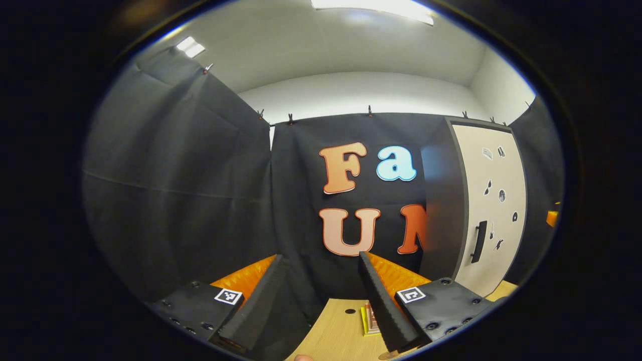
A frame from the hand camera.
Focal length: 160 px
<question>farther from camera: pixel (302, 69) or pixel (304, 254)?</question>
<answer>pixel (302, 69)</answer>
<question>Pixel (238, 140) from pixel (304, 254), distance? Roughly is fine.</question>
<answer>around 871 mm</answer>
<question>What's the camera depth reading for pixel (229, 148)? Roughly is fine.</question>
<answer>around 680 mm</answer>
